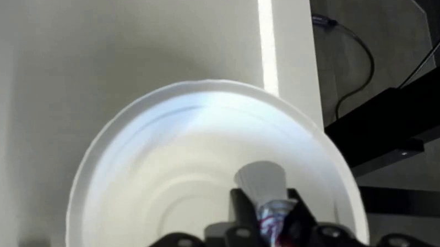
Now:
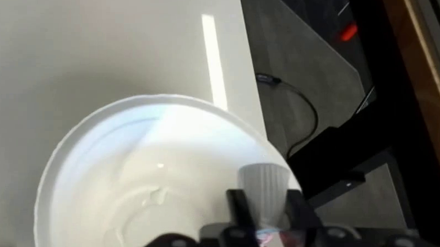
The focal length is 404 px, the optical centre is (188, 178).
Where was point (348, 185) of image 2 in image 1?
[404, 154]
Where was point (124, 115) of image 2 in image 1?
[164, 107]
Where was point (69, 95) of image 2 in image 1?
[105, 72]
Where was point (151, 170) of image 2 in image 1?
[192, 159]
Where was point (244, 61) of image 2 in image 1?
[303, 27]
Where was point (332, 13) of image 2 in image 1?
out of view
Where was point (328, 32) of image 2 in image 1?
out of view
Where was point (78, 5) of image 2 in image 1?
out of view
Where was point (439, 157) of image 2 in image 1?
out of view
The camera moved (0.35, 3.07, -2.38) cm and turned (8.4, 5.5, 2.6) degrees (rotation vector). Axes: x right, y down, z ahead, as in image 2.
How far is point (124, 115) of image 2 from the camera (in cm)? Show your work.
In image 1: (164, 107)
Lens distortion: small
Without the rotation = (164, 107) rotated by (-8.4, -5.5, -2.6) degrees = (123, 169)
Parallax in y = 169 − 115 = 54 px
Pixels from centre = 169 − 178 = -9 px
Depth = (focal length × move down − pixels from centre × move ahead) ÷ parallax = (404 × 3.07 − (-9) × (-2.38)) ÷ 54 = (1240.28 − 21.42) ÷ 54 = 1218.86 ÷ 54 = 22.6 cm
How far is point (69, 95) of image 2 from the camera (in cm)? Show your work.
In image 1: (105, 72)
Lens distortion: small
Without the rotation = (105, 72) rotated by (-8.4, -5.5, -2.6) degrees = (63, 136)
Parallax in y = 136 − 95 = 41 px
Pixels from centre = 136 − 178 = -42 px
Depth = (focal length × move down − pixels from centre × move ahead) ÷ parallax = (404 × 3.07 − (-42) × (-2.38)) ÷ 41 = (1240.28 − 99.96) ÷ 41 = 1140.32 ÷ 41 = 27.8 cm
